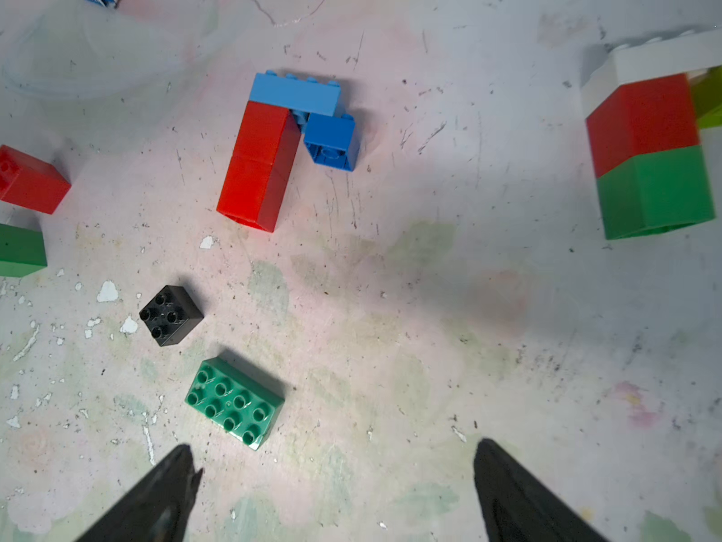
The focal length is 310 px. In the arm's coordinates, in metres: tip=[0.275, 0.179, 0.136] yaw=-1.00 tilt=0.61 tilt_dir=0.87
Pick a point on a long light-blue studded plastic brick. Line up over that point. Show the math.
Long light-blue studded plastic brick: pixel (306, 96)
Where the gripper would land: (364, 377)
Gap right in the image: about -0.035 m
Gap up in the image: about 0.179 m
Image right, in the arm's axes = (cos(yaw), sin(yaw)) = (cos(-1.00), sin(-1.00)) = (0.540, -0.841)
Image up, in the arm's axes = (-sin(yaw), cos(yaw)) = (0.841, 0.540)
Move = gap right * image right + gap up * image up = -0.035 * (0.540, -0.841) + 0.179 * (0.841, 0.540) = (0.132, 0.126) m
New position = tip + move = (0.275, 0.179) + (0.132, 0.126) = (0.407, 0.305) m
Length of the move = sqrt(0.132^2 + 0.126^2) = 0.182 m
Lined up before moving (within 0.02 m)? 0.182 >= 0.02, so no
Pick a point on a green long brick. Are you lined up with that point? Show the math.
Green long brick: pixel (5, 251)
Where the gripper would land: (364, 377)
Gap right in the image: about -0.296 m
Gap up in the image: about 0.089 m
Image right, in the arm's axes = (cos(yaw), sin(yaw)) = (cos(-1.00), sin(-1.00)) = (0.540, -0.841)
Image up, in the arm's axes = (-sin(yaw), cos(yaw)) = (0.841, 0.540)
Move = gap right * image right + gap up * image up = -0.296 * (0.540, -0.841) + 0.089 * (0.841, 0.540) = (-0.085, 0.297) m
New position = tip + move = (0.275, 0.179) + (-0.085, 0.297) = (0.190, 0.476) m
Length of the move = sqrt((-0.085)^2 + 0.297^2) = 0.309 m
Lined up (within 0.02 m)? 0.309 >= 0.02, so no
